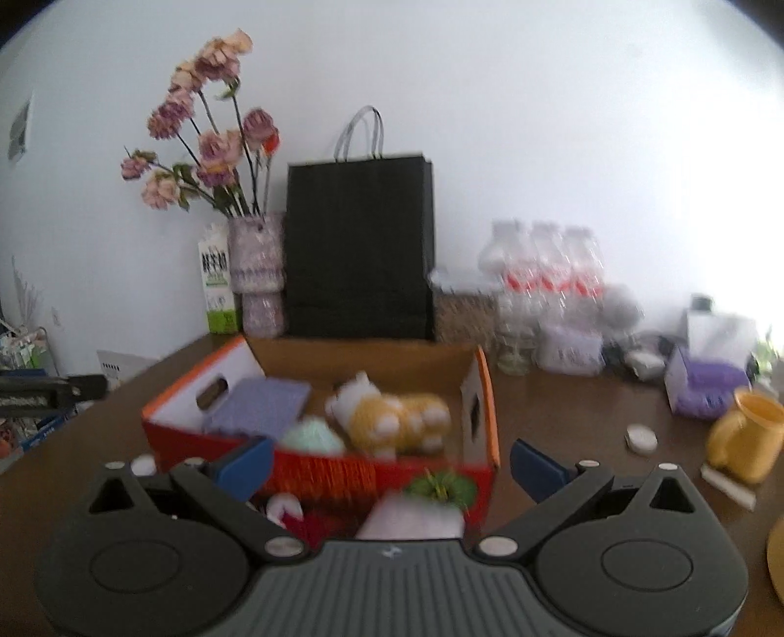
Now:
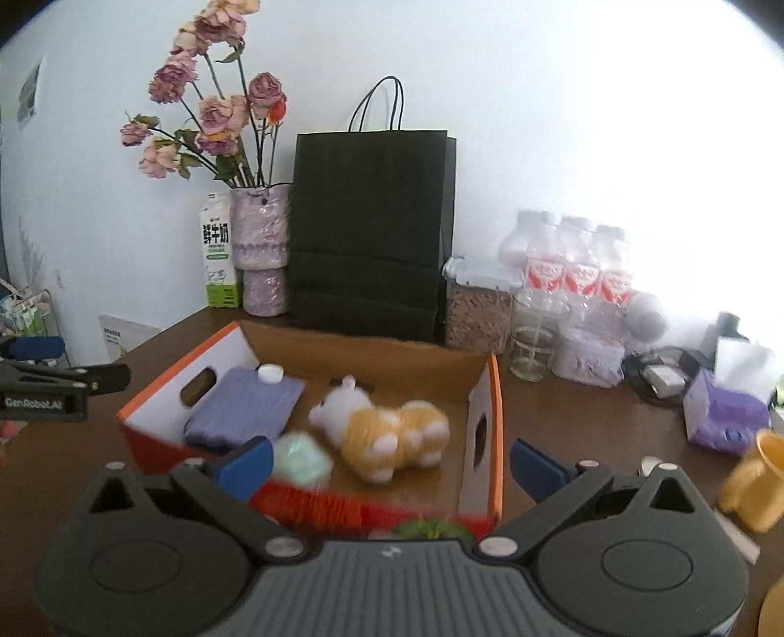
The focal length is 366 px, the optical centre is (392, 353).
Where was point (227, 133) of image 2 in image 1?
[225, 165]
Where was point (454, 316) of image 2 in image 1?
[442, 323]
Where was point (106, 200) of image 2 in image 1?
[102, 235]
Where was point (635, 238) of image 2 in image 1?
[604, 237]
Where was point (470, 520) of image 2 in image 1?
[472, 470]
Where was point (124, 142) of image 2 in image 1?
[124, 176]
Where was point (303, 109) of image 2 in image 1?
[291, 142]
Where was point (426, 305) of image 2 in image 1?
[415, 313]
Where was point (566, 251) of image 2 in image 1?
[540, 255]
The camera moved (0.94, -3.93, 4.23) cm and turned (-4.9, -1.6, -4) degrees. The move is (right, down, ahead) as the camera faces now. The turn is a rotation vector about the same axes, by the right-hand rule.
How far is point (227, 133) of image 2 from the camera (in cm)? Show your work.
Same point in image 1: (225, 165)
Lens distortion: too large to triangulate
Depth ≈ 42.8 cm
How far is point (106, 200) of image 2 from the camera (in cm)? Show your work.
Same point in image 1: (102, 235)
Lens distortion: too large to triangulate
Depth ≈ 81.0 cm
